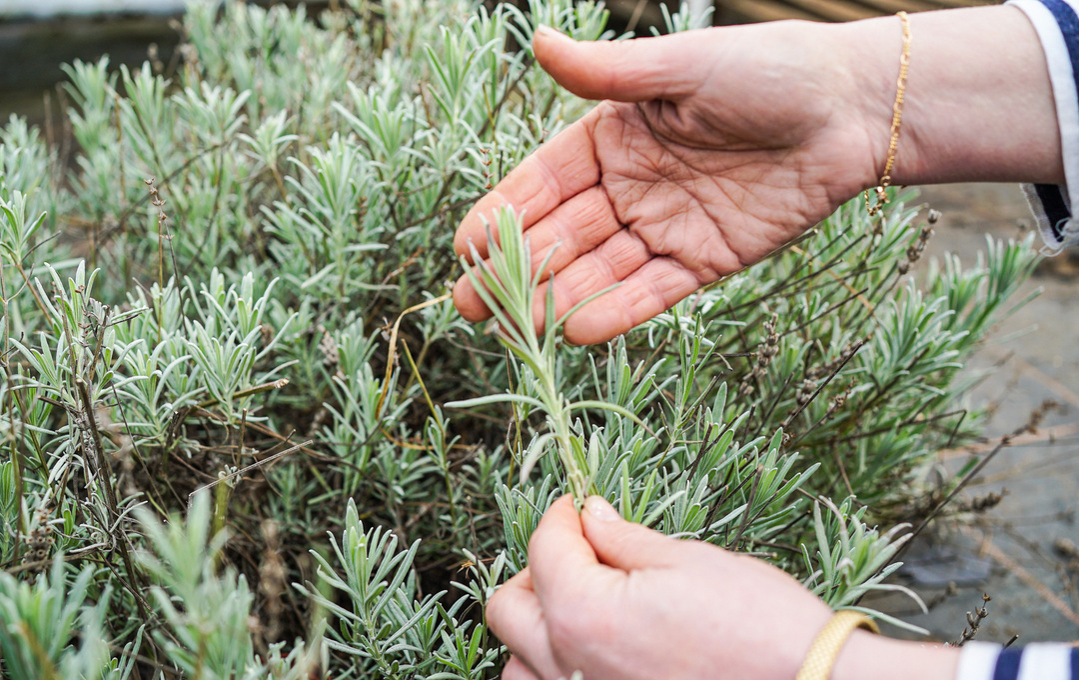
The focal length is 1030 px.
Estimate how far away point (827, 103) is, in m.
0.357
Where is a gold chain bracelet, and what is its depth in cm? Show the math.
Position in the image: (893, 124)
Endpoints: (874, 215), (904, 12)
Apparent size = √((904 − 874)² + (215 − 12)²) = 205 px
Real size ≈ 7.3 cm
Depth = focal length × real size / apparent size = 1030 × 7.3 / 205 = 36.7 cm
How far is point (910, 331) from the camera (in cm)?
38.0
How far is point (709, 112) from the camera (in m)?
0.353
